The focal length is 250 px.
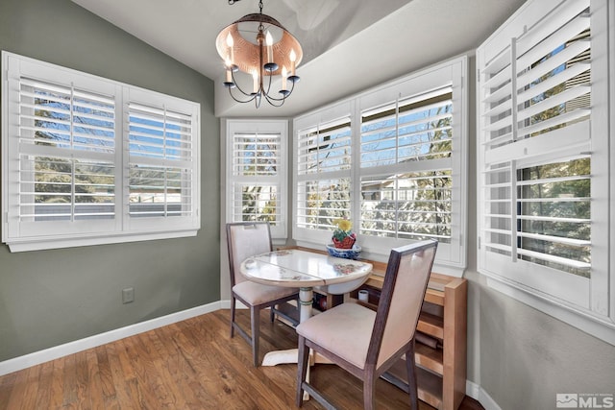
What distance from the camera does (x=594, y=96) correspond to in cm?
93

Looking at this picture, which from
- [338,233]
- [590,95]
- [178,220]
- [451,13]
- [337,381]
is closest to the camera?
[590,95]

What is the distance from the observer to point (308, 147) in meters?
2.74

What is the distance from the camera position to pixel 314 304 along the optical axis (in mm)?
2555

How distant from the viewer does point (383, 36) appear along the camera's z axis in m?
1.57

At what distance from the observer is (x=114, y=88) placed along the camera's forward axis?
227 centimetres

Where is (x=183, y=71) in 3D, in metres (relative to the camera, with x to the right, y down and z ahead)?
(-1.35, -1.44, 2.73)

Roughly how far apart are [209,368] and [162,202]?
5.26 ft

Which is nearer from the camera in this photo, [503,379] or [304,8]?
[503,379]

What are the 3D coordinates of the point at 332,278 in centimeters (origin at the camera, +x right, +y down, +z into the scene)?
(15, 46, 158)

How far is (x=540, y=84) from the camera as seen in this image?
115 centimetres

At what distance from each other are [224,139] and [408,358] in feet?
9.12

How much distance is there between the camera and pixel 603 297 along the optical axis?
2.95 feet

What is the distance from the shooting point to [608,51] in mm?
881

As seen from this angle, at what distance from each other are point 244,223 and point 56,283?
1535mm

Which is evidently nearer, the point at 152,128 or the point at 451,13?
the point at 451,13

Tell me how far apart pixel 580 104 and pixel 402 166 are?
3.39ft

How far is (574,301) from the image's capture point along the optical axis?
1.01 metres

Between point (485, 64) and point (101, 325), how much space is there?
3521 millimetres

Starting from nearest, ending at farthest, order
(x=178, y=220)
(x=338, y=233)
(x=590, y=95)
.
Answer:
(x=590, y=95)
(x=338, y=233)
(x=178, y=220)

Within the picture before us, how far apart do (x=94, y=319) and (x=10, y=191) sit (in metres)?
1.19

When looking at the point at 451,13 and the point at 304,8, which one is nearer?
the point at 451,13

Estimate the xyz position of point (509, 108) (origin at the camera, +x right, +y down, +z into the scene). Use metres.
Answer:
(1.05, -0.50, 1.31)
